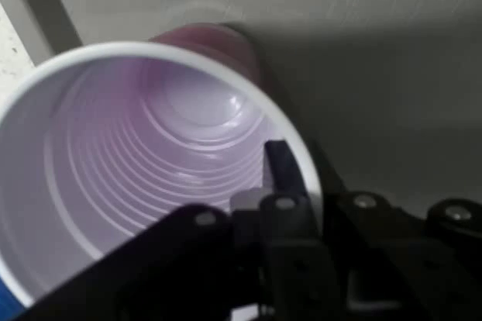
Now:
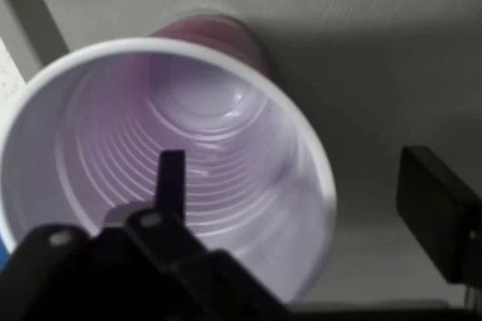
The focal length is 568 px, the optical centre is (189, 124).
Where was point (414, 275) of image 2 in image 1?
hidden
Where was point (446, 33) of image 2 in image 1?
[460, 44]
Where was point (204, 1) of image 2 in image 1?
[224, 14]
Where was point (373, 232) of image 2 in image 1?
hidden
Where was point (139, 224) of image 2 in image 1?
on the gripper
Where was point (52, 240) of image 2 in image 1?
on the gripper
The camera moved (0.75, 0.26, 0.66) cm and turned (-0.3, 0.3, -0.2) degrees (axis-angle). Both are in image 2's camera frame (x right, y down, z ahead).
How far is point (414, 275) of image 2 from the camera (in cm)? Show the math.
In image 1: hidden, so can't triangulate
Depth ≈ 27.9 cm
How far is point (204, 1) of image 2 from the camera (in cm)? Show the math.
In image 1: (224, 14)
Lens distortion: small
With the camera's turn undone = (224, 14) rotated by (0.3, -0.3, 0.2) degrees = (221, 11)
Shift in x = 221 − 204 = 17 px
Pixels from centre = 221 − 189 = 32 px
Depth = (focal length × move right − pixels from centre × move ahead) ÷ shift = (568 × 0.75 − 32 × 0.66) ÷ 17 = (426 − 21.12) ÷ 17 = 404.88 ÷ 17 = 23.8 cm
